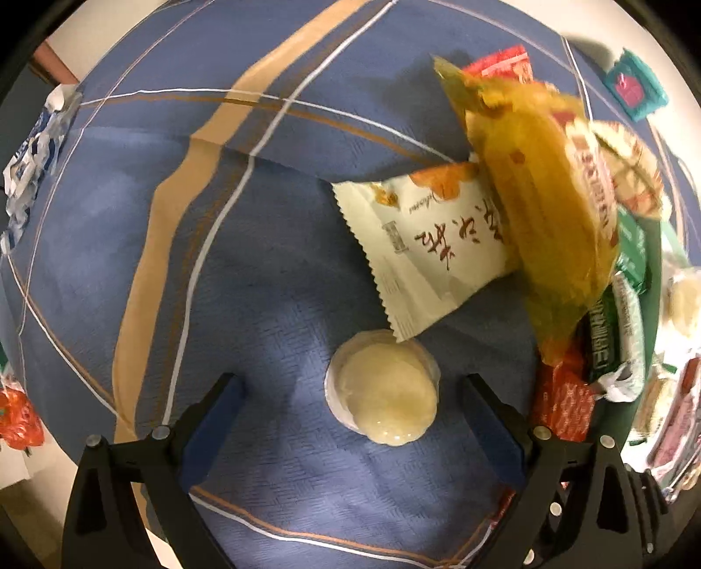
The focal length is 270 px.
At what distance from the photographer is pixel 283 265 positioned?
0.109 meters

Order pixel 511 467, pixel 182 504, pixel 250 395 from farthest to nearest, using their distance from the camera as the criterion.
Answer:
pixel 250 395, pixel 511 467, pixel 182 504

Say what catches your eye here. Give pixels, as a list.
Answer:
- yellow bread packet (552, 197)
- round pale-yellow pastry (386, 394)
- white packet (430, 244)

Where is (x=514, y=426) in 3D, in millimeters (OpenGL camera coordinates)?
(54, -42, -69)

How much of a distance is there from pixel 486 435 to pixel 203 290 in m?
0.130

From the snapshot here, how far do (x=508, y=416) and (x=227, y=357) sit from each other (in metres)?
0.113

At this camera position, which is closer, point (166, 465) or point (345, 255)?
point (166, 465)

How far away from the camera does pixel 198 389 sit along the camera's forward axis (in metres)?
0.103

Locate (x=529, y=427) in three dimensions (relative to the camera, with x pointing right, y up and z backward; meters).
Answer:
(0.059, -0.042, -0.067)

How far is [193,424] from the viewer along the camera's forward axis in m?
0.070

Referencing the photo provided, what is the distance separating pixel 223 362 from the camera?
0.105 m

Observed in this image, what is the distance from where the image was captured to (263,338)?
10.7 centimetres

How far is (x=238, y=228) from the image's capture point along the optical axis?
0.363 ft

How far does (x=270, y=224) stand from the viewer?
0.111 meters

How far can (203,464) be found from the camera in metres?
0.066

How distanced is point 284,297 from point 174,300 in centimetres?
5.5

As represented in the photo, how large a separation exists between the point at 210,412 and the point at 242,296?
0.167 feet

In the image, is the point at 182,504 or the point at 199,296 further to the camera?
the point at 199,296
